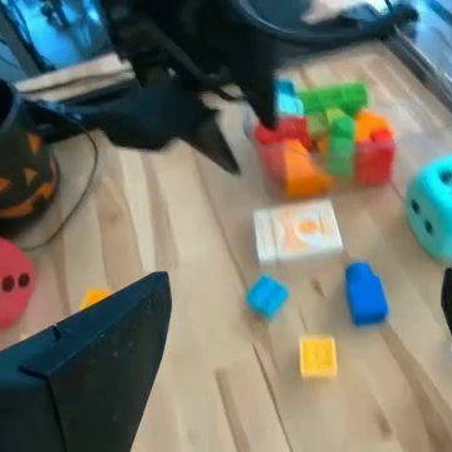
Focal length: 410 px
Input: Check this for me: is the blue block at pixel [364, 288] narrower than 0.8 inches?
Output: No.
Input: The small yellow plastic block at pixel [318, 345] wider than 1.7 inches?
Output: No.
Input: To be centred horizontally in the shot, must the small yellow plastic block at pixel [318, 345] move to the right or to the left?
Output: Left.
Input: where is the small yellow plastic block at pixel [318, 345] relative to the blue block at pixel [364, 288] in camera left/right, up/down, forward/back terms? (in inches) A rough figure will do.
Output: 2 inches left, 2 inches down, 1 inch back.
